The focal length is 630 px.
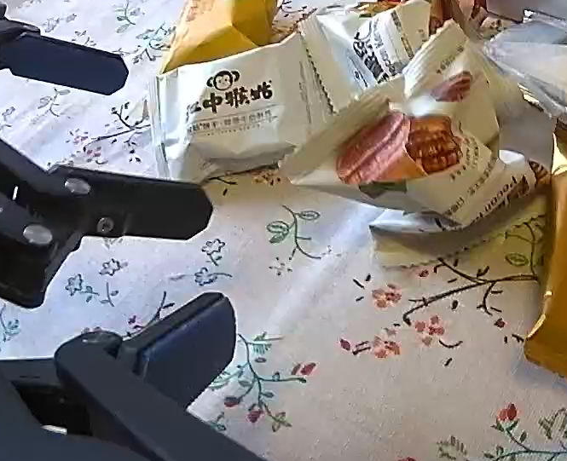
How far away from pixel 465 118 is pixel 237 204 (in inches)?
4.43

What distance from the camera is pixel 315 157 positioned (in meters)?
0.198

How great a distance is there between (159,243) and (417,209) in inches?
4.68

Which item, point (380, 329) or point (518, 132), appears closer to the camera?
point (380, 329)

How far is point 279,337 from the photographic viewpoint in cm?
22.0

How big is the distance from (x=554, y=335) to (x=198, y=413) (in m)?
0.118

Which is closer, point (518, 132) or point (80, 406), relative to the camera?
point (80, 406)

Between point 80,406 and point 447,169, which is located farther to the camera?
point 447,169

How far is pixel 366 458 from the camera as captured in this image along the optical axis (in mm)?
184

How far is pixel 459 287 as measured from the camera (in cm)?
21.3

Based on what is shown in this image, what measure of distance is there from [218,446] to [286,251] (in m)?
0.180

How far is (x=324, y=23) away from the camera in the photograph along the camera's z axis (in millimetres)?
274

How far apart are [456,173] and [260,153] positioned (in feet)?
0.342

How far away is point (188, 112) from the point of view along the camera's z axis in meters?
0.277

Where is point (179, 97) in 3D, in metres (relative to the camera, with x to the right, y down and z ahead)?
(-0.049, -0.059, 0.285)

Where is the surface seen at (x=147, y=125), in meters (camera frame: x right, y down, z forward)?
(-0.073, -0.053, 0.326)

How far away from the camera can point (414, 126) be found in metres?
0.186

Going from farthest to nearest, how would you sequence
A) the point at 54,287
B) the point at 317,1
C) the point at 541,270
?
1. the point at 317,1
2. the point at 54,287
3. the point at 541,270

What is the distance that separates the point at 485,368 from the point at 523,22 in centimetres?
17.3

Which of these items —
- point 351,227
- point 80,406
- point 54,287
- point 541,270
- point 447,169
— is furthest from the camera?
point 54,287

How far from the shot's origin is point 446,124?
0.609 feet

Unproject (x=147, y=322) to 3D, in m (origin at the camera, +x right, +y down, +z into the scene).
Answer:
(-0.054, 0.036, 0.243)

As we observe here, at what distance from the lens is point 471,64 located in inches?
7.70
